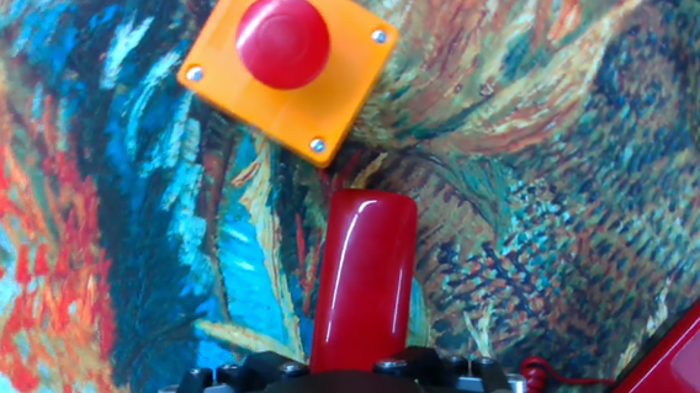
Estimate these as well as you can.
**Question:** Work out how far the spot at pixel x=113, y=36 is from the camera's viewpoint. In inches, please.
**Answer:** 12.6 inches

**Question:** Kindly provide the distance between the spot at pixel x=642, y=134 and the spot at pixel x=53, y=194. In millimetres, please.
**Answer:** 340 millimetres

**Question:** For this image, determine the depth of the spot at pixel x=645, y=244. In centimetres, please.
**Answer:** 32.4 centimetres

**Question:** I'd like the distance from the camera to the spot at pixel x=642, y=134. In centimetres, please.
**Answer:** 32.6 centimetres

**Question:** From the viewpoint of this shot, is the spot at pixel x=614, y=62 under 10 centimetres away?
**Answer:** no

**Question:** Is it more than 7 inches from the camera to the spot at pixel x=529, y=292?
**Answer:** yes

